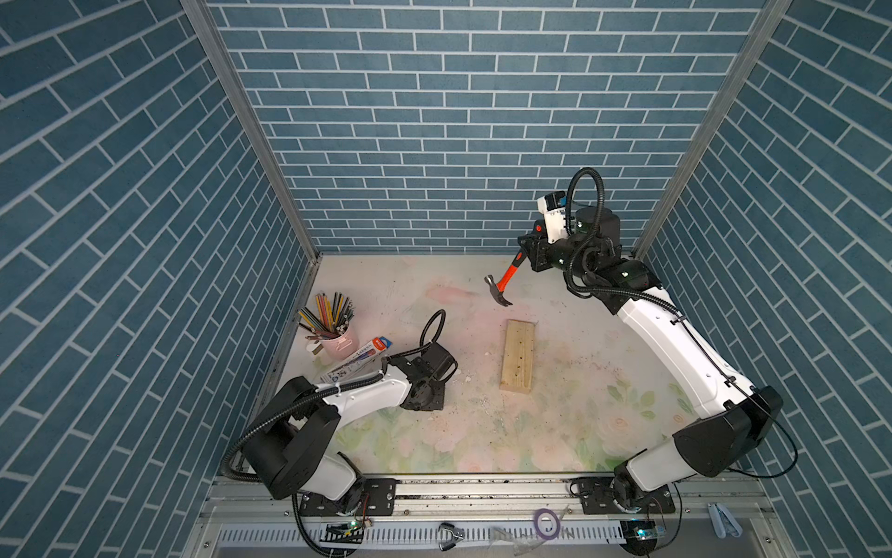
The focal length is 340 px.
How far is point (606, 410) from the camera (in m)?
0.89
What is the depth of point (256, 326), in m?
0.94
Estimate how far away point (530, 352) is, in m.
0.94
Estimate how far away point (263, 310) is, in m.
0.97
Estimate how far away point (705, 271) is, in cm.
94.0
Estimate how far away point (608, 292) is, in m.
0.53
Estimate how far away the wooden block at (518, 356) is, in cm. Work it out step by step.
Physical size ≈ 20.7 cm
Edge pixels: (515, 392), (521, 321)
Size in pixels = √((521 - 515)² + (392 - 321)²) = 71 px
Depth = focal length × physical size / size in pixels = 340 × 20.7 / 71 = 99.1 cm
